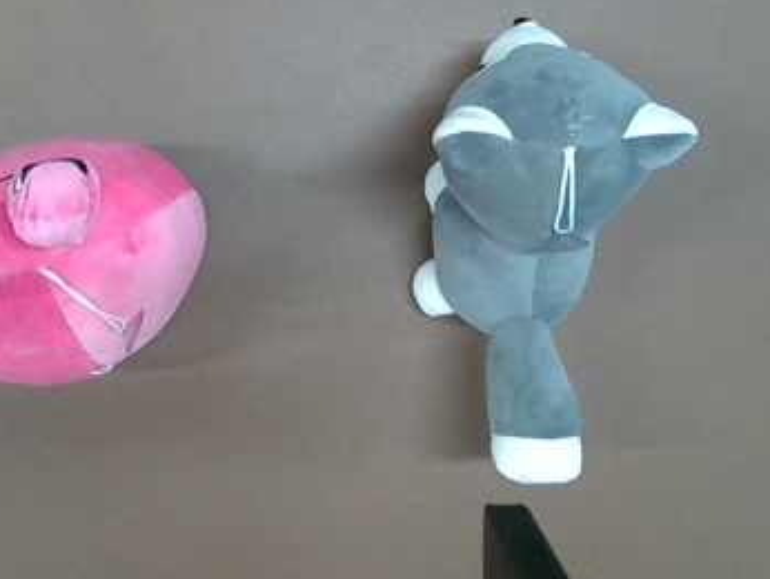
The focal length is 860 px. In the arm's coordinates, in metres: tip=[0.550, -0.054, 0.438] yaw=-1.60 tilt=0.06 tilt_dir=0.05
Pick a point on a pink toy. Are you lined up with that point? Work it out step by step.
Pink toy: at (47, 259)
Where the gripper would land: (270, 261)
Gap right in the picture ≈ -0.111 m
Gap up in the picture ≈ 0.021 m
Picture right, in the arm's axes = (cos(yaw), sin(yaw)) = (cos(-1.60), sin(-1.60)) = (-0.029, -1.000)
Picture up, in the arm's axes = (-sin(yaw), cos(yaw)) = (1.000, -0.029)
Move = gap right * picture right + gap up * picture up = -0.111 * (-0.029, -1.000) + 0.021 * (1.000, -0.029) = (0.024, 0.110) m
Target = tip + move = (0.550, -0.054) + (0.024, 0.110) = (0.574, 0.056) m
Distance to move = sqrt(0.024^2 + 0.110^2) = 0.113 m
Lined up (within 0.02 m)? 0.113 >= 0.02, so no
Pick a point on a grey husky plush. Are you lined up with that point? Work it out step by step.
Grey husky plush: at (546, 139)
Where the gripper would land: (270, 261)
Gap right in the picture ≈ 0.148 m
Gap up in the picture ≈ 0.079 m
Picture right, in the arm's axes = (cos(yaw), sin(yaw)) = (cos(-1.60), sin(-1.60)) = (-0.029, -1.000)
Picture up, in the arm's axes = (-sin(yaw), cos(yaw)) = (1.000, -0.029)
Move = gap right * picture right + gap up * picture up = 0.148 * (-0.029, -1.000) + 0.079 * (1.000, -0.029) = (0.075, -0.150) m
Target = tip + move = (0.550, -0.054) + (0.075, -0.150) = (0.625, -0.204) m
Distance to move = sqrt(0.075^2 + (-0.150)^2) = 0.168 m
Lined up (within 0.02 m)? 0.168 >= 0.02, so no
